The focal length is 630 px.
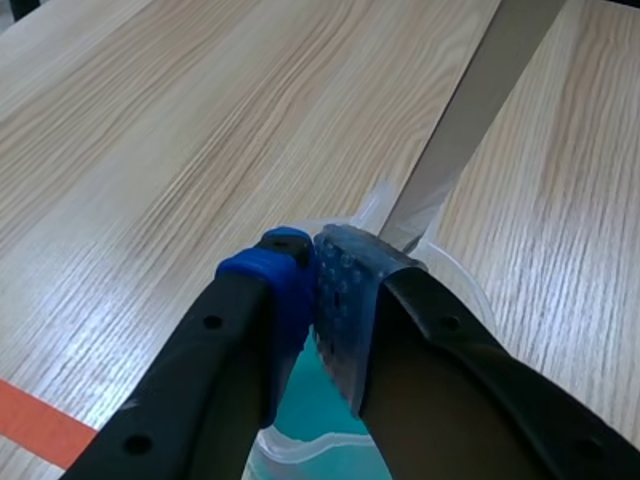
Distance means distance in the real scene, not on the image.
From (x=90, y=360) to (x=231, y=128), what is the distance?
0.182 meters

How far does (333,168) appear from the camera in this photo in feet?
1.276

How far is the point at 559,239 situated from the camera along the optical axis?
36.8cm

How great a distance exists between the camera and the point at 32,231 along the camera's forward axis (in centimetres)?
33.6

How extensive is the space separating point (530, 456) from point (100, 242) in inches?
12.11

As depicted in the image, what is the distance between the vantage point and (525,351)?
0.316 m

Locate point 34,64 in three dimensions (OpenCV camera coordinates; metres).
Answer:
(-0.207, -0.128, 0.437)

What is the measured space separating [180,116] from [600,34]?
0.349m

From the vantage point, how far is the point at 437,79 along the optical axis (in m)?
0.462

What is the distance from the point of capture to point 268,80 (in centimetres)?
44.4

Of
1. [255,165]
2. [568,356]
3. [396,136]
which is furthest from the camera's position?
[396,136]

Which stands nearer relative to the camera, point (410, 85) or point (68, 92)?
point (68, 92)

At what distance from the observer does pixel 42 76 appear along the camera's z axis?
428mm

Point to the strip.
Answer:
[530,8]

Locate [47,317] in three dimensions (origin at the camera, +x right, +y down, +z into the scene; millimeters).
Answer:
(-135, 39, 301)

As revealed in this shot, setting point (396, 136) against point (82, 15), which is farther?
point (82, 15)

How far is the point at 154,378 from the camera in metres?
0.073

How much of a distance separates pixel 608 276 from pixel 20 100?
0.382 metres
